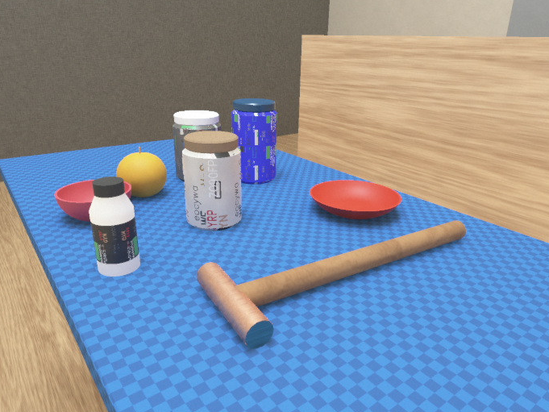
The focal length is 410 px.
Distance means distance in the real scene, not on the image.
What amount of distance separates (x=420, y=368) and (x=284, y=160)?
2.034ft

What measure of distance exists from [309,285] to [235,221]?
0.184 metres

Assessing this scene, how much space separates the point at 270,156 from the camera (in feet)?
2.394

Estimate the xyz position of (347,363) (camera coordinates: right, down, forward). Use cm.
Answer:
(5.8, 12.6, 33.0)

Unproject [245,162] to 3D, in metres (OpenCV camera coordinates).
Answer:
(-0.051, -0.076, 0.723)

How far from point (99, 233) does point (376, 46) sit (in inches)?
33.14

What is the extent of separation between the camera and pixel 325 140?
1.232 meters

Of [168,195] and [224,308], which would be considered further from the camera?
[168,195]

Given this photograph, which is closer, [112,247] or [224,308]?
[224,308]

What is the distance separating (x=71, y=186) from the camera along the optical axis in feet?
1.980

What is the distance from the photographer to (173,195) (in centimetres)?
68.1

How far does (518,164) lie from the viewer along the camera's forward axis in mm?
799

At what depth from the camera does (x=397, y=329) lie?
1.213 ft

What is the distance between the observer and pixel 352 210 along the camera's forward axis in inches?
22.08

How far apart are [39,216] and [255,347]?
0.415 m

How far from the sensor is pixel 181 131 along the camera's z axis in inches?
27.78

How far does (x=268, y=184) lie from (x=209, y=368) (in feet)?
1.489

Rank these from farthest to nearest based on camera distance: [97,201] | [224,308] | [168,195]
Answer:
1. [168,195]
2. [97,201]
3. [224,308]

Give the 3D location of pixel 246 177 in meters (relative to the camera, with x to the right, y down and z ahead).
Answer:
(-0.050, -0.050, 0.733)

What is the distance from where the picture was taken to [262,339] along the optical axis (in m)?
0.344

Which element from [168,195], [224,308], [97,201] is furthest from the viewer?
[168,195]

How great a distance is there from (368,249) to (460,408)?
0.643ft
